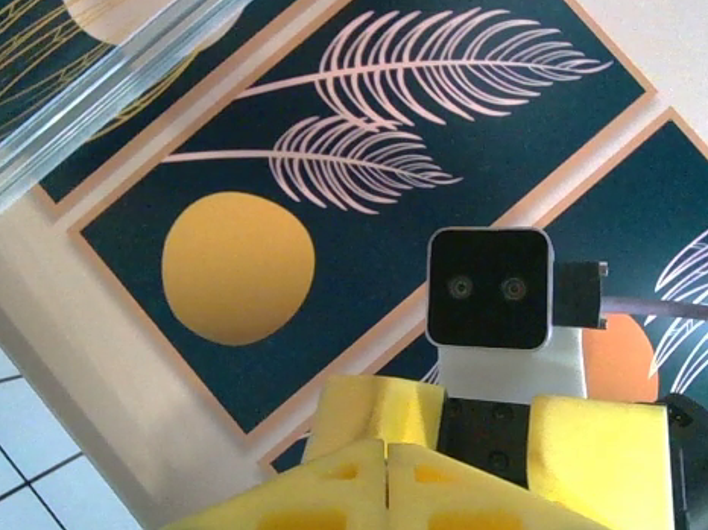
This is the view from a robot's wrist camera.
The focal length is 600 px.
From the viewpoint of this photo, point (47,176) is 715 mm away.
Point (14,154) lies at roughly 688 mm from the camera.
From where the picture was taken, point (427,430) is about 160 mm away.
